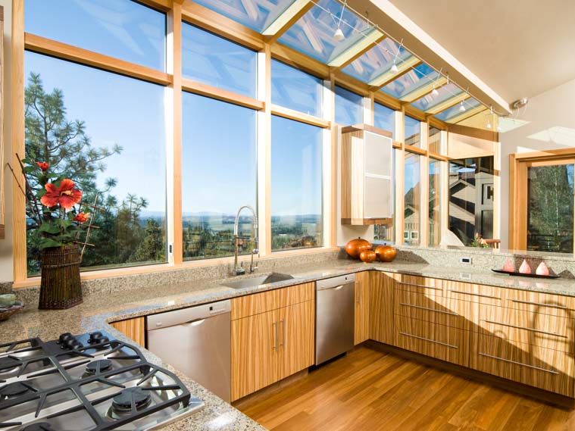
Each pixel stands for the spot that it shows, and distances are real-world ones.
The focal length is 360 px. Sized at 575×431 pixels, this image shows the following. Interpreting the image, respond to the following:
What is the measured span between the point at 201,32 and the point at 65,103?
1.28 metres

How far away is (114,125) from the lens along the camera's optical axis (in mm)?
2525

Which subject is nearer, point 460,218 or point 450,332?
point 450,332

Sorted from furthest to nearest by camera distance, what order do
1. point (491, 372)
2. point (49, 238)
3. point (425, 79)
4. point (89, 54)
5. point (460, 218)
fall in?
1. point (460, 218)
2. point (425, 79)
3. point (491, 372)
4. point (89, 54)
5. point (49, 238)

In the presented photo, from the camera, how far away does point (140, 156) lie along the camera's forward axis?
2663 mm

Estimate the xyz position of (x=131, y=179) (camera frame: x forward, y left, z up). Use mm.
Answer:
(2601, 1124, 257)

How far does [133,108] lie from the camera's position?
2.63m

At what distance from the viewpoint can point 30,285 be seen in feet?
6.83

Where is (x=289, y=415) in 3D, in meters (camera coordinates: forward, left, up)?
(2.42, -0.02, -1.36)

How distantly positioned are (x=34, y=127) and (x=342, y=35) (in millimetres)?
2153

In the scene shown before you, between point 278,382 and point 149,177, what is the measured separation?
1.85 meters

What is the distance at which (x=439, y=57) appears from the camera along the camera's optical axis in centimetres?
364

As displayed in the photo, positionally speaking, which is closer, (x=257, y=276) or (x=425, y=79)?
(x=257, y=276)

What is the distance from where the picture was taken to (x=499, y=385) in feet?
9.19

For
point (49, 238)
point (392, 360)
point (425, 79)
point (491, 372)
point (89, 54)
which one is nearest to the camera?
point (49, 238)

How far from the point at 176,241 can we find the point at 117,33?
153 cm

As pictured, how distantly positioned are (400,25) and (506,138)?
4.03 meters

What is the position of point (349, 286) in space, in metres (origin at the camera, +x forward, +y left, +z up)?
(3.31, -0.58, -0.66)

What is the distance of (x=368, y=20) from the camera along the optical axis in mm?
2918

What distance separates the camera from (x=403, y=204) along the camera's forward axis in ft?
17.2

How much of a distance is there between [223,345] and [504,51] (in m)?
4.25

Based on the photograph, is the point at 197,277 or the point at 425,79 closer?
the point at 197,277

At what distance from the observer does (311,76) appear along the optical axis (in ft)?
13.0
